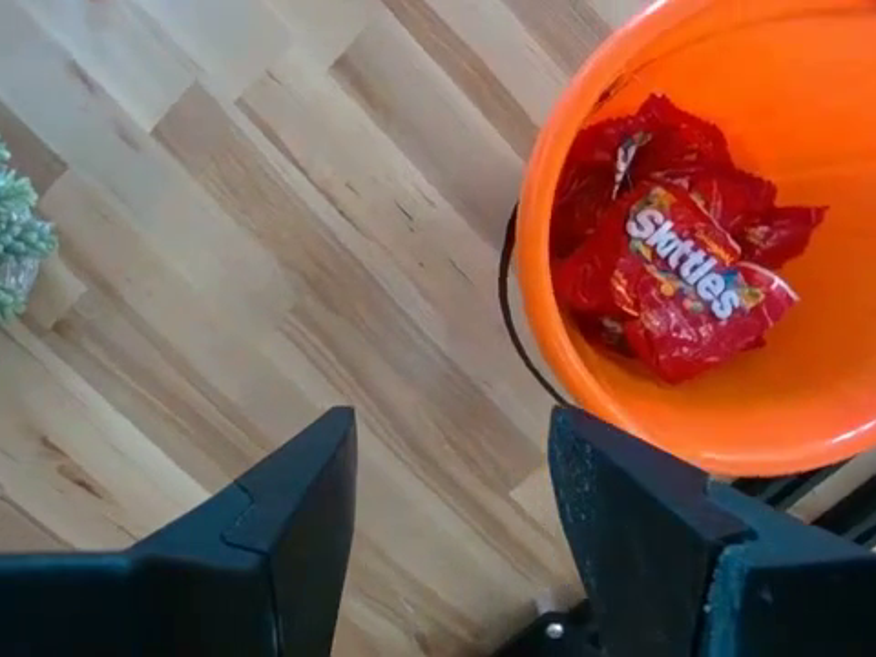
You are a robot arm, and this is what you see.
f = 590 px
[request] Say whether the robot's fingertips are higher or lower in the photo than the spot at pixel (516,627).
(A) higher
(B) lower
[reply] (A)
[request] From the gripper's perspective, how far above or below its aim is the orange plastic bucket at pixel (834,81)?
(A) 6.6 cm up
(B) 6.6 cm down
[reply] (A)
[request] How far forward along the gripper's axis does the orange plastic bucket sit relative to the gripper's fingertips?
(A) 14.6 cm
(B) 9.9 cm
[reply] (A)
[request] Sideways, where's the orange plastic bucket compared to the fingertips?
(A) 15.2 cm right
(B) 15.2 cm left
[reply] (A)
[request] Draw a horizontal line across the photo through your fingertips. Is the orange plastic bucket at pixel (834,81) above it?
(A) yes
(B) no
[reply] (A)
